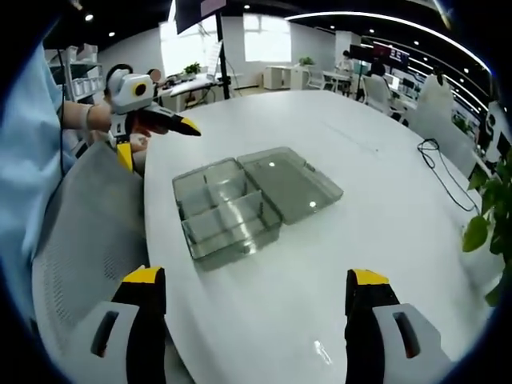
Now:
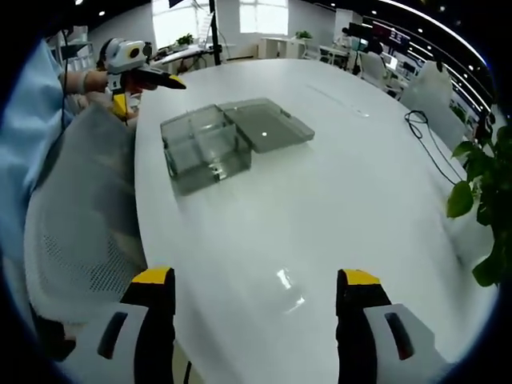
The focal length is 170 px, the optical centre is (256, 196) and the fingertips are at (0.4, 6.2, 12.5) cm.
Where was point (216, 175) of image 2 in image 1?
[241, 251]
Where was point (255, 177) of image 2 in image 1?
[284, 248]
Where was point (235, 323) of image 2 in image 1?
out of view
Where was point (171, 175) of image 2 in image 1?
[190, 248]
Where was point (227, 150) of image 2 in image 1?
[250, 215]
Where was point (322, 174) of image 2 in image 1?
[352, 238]
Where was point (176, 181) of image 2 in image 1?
[197, 260]
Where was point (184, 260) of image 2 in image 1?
[214, 343]
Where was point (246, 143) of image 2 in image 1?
[274, 213]
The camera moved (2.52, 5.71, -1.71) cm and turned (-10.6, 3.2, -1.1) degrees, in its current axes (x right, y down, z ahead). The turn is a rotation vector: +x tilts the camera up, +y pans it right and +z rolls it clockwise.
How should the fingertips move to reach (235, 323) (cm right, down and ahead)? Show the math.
Same point in image 1: out of view, so can't triangulate
Depth: about 13.8 cm
Right of the camera: about -2.2 cm
Down from the camera: about 13.2 cm
Offset = (right, down, depth) - fingertips = (-2.2, 13.2, 13.8) - (0.4, 6.2, 12.5) = (-2.6, 7.0, 1.3) cm
Between the fingers? no
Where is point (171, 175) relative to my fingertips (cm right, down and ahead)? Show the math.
Same point in image 1: (190, 248)
Lens distortion: too large to triangulate
Depth: about 18.6 cm
Right of the camera: about -10.3 cm
Down from the camera: about -2.5 cm
Offset = (right, down, depth) - fingertips = (-10.3, -2.5, 18.6) - (0.4, 6.2, 12.5) = (-10.7, -8.7, 6.1) cm
Between the fingers? no
